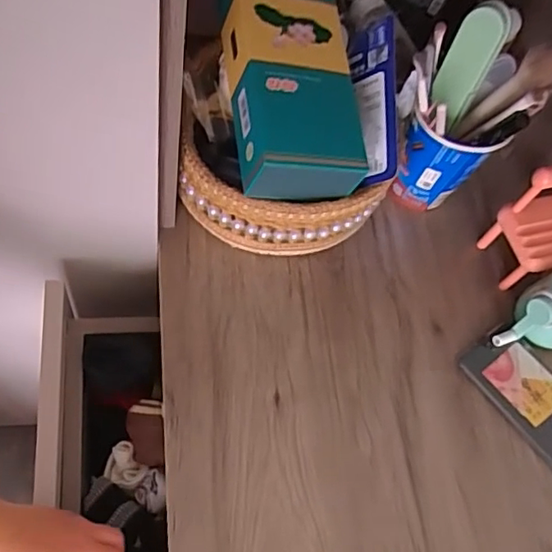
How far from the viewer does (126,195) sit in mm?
543

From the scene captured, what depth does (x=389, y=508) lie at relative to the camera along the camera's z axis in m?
0.468

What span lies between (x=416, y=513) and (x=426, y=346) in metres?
0.158

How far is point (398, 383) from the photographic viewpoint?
0.528m

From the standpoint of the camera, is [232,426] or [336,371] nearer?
[232,426]

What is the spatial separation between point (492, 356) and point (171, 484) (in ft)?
1.070

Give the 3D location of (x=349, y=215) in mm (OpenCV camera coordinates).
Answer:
(65, -51, 539)

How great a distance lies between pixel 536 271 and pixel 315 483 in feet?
0.937

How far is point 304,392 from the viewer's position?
1.663ft

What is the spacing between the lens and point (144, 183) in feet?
1.765

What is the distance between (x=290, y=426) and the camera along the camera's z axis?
0.487 metres

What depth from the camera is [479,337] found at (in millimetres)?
568

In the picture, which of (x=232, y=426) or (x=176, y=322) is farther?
(x=176, y=322)

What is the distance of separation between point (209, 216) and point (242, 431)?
8.10 inches

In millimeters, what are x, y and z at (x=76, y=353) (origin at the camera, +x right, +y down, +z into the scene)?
(-199, 78, 537)

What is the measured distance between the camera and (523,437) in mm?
527

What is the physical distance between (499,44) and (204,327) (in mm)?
341

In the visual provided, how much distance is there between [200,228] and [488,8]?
298mm

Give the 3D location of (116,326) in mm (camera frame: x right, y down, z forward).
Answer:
(-162, 52, 554)

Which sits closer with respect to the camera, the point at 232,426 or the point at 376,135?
the point at 232,426

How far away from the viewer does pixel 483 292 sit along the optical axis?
23.79 inches
